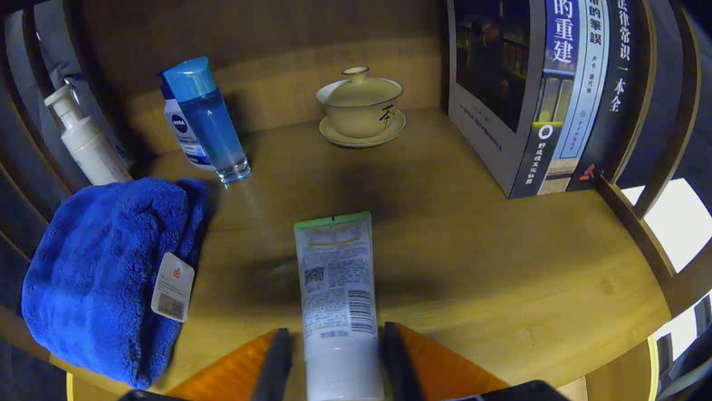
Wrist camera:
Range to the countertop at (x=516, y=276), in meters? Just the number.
0.18
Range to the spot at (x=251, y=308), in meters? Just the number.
0.18
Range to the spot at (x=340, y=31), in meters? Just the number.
0.28
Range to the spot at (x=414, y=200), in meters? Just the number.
0.24
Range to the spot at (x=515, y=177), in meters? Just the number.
0.22
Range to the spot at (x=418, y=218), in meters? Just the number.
0.23
